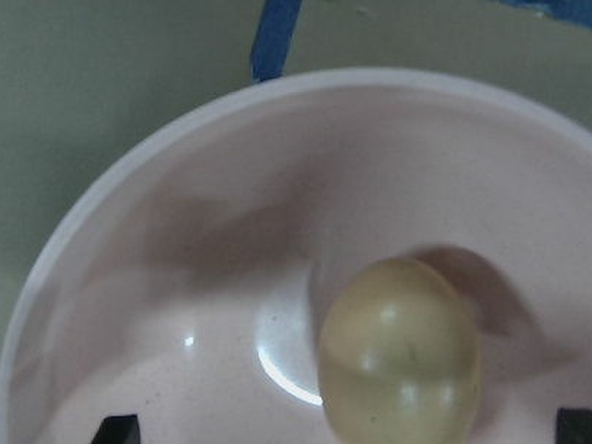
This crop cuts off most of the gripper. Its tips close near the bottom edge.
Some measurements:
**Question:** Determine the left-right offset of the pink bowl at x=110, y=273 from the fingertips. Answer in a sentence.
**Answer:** The TCP must translate sideways to align with the pink bowl at x=110, y=273, by 0.055 meters to the left.

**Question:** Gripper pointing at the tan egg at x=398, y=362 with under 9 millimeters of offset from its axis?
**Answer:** No

